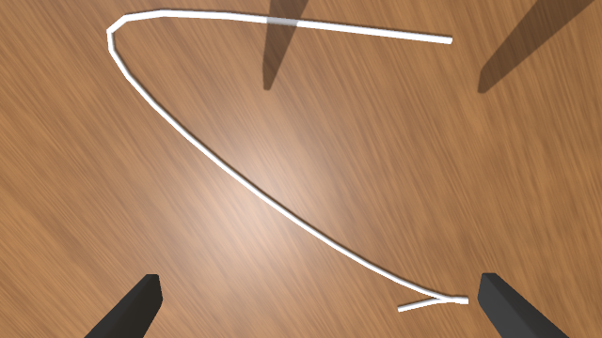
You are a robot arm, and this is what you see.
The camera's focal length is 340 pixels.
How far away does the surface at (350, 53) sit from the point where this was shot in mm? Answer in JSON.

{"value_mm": 194}

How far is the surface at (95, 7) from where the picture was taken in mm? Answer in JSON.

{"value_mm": 194}

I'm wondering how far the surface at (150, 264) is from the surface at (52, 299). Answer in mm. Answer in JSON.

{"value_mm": 92}

